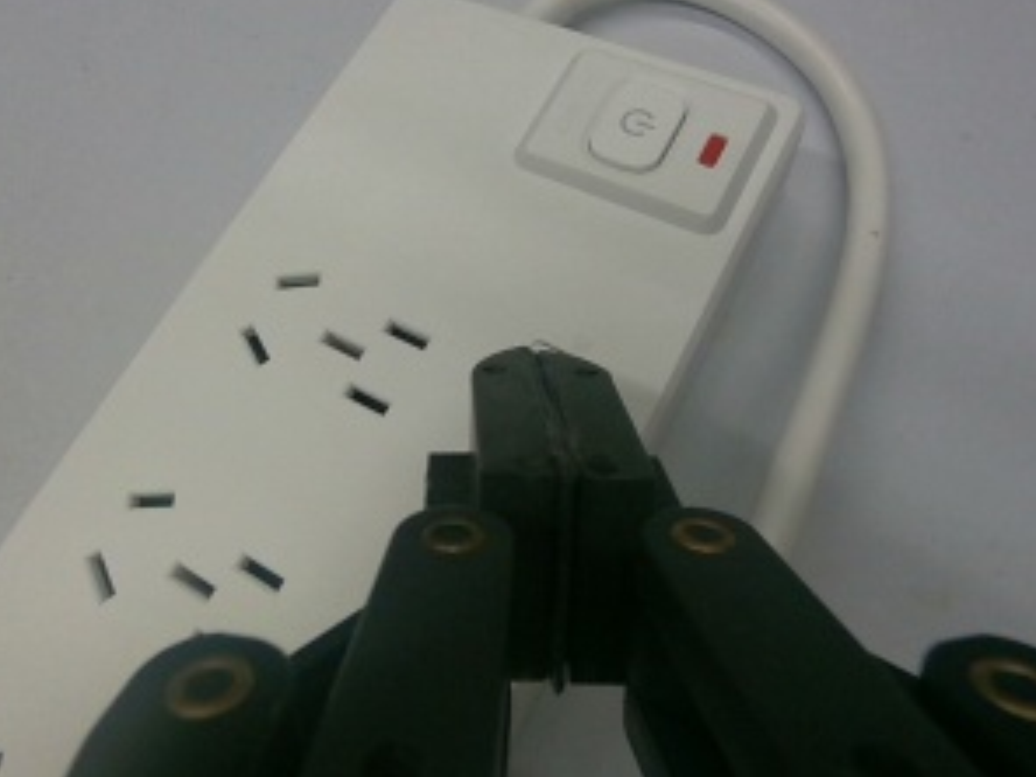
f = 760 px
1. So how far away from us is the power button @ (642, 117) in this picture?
13.3 centimeters.
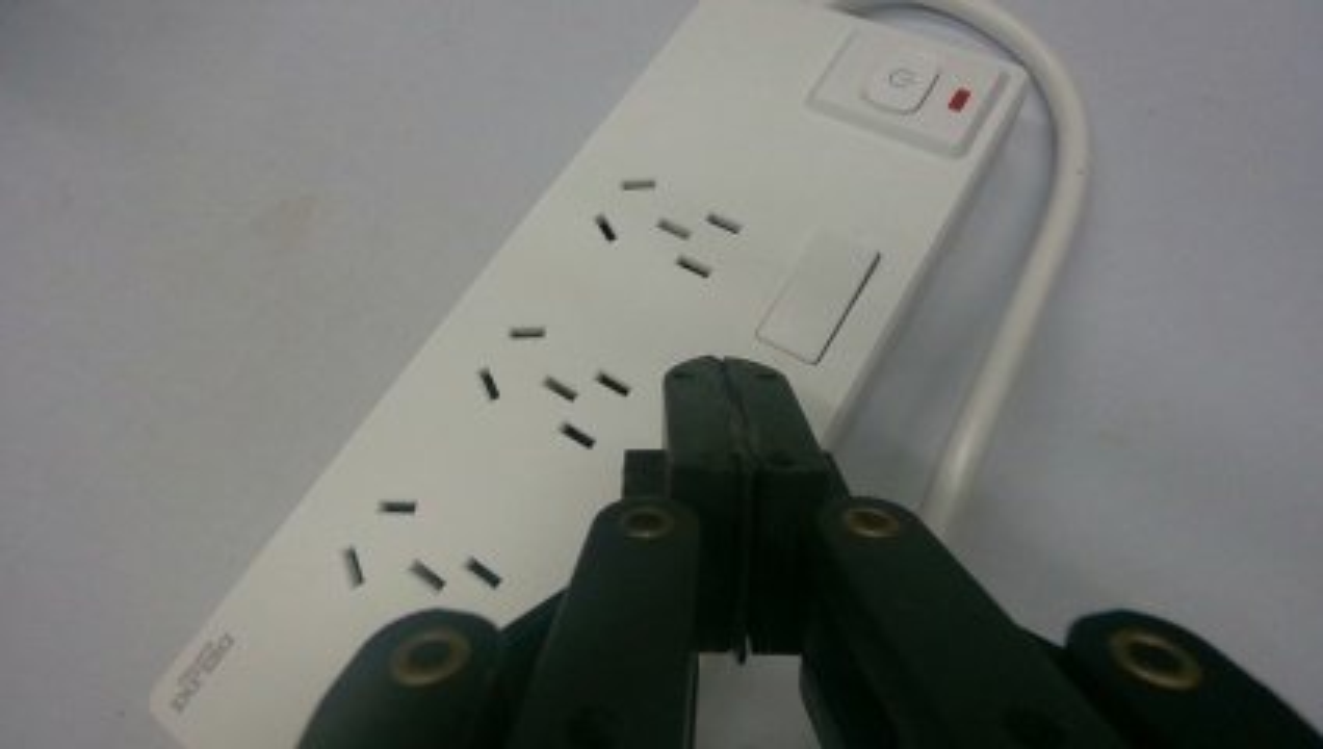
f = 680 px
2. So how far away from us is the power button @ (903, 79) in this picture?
15.6 centimeters.
